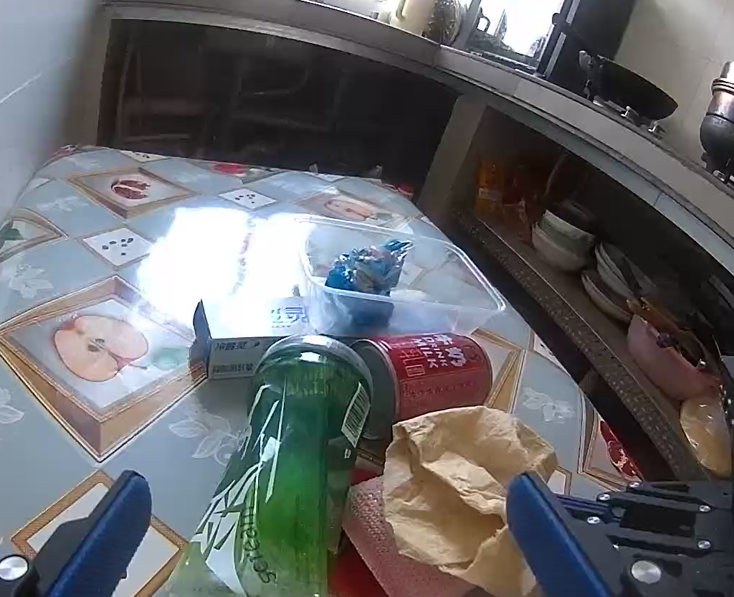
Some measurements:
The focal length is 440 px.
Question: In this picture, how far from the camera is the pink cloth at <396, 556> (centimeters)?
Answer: ~18.6 centimeters

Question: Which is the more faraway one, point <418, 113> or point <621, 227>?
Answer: point <418, 113>

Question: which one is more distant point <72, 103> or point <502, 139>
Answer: point <502, 139>

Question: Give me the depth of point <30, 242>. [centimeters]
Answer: ~31.6 centimeters

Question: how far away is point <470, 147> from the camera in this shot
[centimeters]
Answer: ~116.4 centimeters

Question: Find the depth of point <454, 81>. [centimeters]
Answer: ~114.9 centimeters

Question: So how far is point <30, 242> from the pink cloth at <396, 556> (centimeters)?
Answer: ~39.1 centimeters

